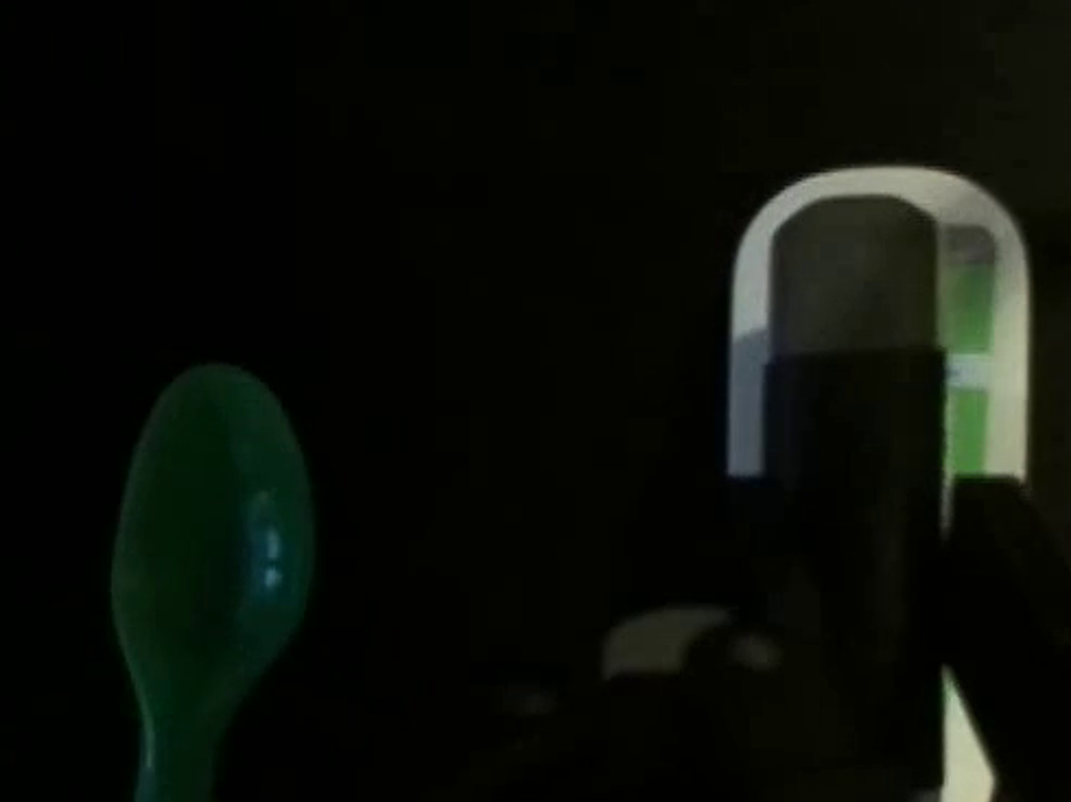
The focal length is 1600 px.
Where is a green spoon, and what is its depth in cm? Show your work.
Location: (210, 556)
Edge pixels: (212, 366), (212, 800)
Apparent span = 800 − 366 = 434 px
Physical span ≈ 6.7 cm
Distance from the camera = focal length × physical span ÷ apparent span = 1600 × 6.7 ÷ 434 = 24.7 cm
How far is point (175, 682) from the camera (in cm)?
24.4
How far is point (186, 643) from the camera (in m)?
0.245
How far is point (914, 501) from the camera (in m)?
0.166
